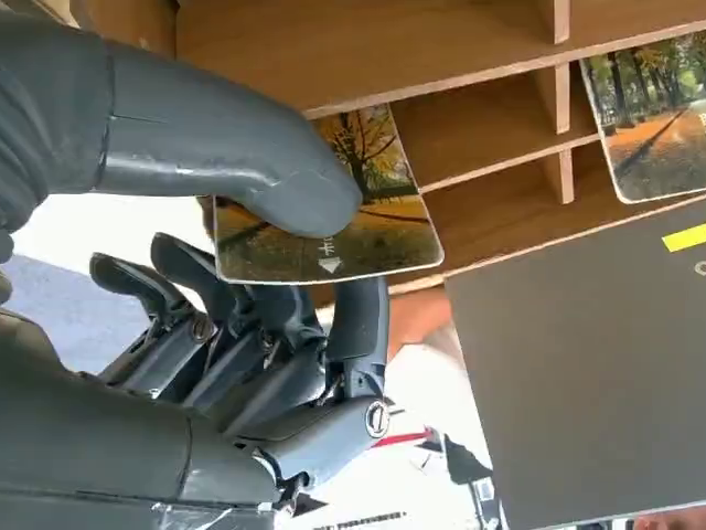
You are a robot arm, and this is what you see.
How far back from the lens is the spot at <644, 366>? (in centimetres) ~27.2 centimetres
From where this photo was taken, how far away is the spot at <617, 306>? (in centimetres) ~29.6 centimetres
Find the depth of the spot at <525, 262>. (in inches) ~13.4 inches
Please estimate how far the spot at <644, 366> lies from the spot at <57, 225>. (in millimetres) ~377 millimetres
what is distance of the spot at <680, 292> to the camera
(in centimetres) ~28.6 centimetres
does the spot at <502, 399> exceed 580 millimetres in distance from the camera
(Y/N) N
